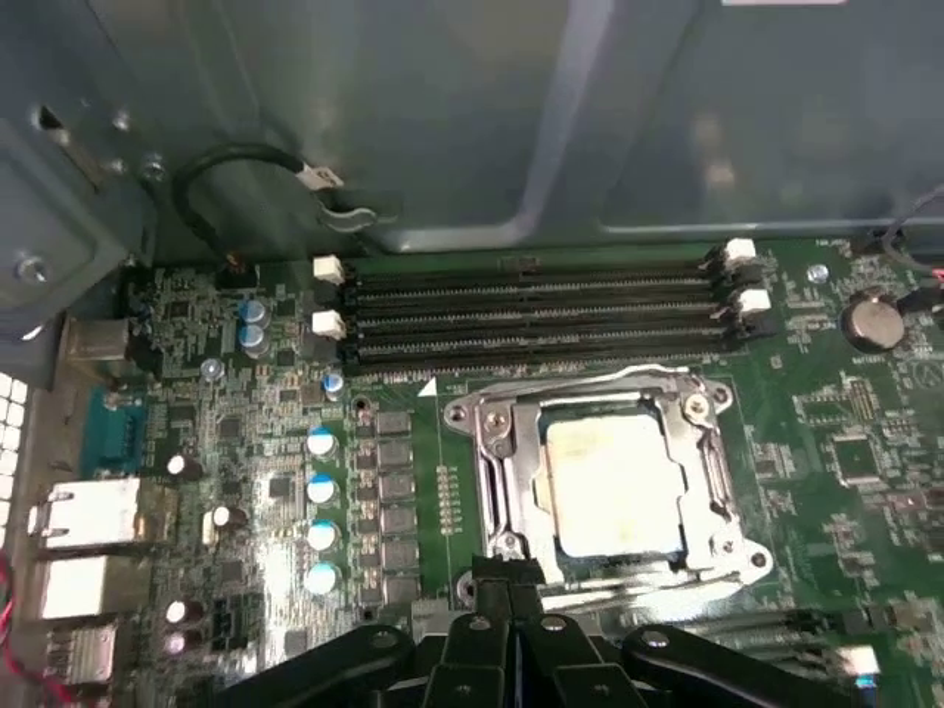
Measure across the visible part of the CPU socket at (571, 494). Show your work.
True span ~ 8.5 cm
Opposite edges: (479, 506), (729, 475)
Apparent span = sqrt((729 - 479)**2 + (506 - 475)**2) = 252 px
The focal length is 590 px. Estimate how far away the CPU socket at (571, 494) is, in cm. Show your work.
Distance = focal length * true span / apparent span = 590 * 8.5 / 252 = 19.9 cm
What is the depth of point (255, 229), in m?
0.200
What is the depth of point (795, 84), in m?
0.158
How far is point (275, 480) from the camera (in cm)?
19.0
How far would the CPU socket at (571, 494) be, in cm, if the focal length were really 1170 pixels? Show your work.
Distance = focal length * true span / apparent span = 1170 * 8.5 / 252 = 39.5 cm
